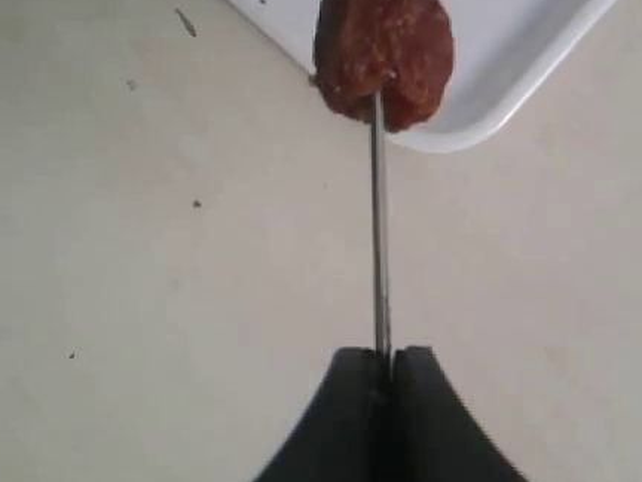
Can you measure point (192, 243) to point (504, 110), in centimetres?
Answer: 12.5 centimetres
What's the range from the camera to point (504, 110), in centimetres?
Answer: 23.2 centimetres
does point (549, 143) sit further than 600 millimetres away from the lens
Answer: No
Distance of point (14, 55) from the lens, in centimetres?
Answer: 30.5 centimetres
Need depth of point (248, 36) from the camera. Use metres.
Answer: 0.270 metres
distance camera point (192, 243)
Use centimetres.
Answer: 27.9 centimetres
